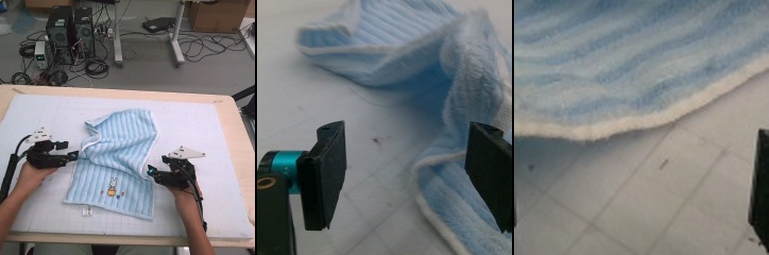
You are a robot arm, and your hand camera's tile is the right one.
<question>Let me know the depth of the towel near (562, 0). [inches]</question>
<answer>7.5 inches</answer>
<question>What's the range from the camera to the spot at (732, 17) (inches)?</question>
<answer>7.6 inches</answer>
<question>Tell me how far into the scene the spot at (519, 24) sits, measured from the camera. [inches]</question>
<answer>7.5 inches</answer>
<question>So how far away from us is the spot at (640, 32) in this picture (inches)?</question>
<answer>7.6 inches</answer>
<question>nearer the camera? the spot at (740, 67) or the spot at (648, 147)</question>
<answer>The spot at (648, 147)</answer>
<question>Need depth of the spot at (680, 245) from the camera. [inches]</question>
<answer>5.2 inches</answer>
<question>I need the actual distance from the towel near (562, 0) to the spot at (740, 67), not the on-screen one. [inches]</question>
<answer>3.0 inches</answer>
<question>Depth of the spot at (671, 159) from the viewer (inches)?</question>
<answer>6.0 inches</answer>
